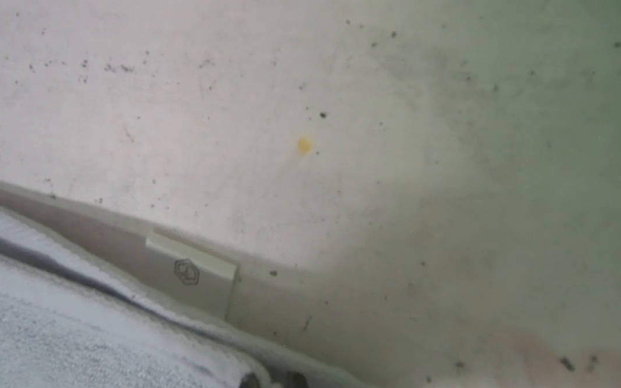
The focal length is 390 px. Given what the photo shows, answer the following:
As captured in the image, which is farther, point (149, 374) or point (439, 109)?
point (149, 374)

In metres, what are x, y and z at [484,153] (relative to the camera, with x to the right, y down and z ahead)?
(0.042, -0.010, 0.101)

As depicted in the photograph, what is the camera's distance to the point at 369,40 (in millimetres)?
101

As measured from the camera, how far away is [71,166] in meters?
0.121

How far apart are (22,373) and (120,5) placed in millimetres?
126

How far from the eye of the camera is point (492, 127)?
0.326 feet

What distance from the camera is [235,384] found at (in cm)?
11.6

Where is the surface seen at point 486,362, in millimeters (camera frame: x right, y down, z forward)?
(45, 41, 109)

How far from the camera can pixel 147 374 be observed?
0.125 m

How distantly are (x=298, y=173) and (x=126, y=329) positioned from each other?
73 millimetres

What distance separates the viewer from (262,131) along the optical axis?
0.109m

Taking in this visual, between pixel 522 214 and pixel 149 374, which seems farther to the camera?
pixel 149 374

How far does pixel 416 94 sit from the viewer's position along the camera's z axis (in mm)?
101

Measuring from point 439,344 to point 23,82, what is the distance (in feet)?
0.490

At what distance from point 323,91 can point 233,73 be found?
0.086 ft

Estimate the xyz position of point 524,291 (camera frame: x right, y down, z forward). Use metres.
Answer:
(0.052, 0.022, 0.104)

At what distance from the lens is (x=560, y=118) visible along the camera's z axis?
0.317ft

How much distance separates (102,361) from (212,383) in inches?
1.61

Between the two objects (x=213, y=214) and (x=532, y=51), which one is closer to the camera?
(x=532, y=51)

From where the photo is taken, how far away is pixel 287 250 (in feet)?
0.372

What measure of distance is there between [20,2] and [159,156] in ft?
0.224
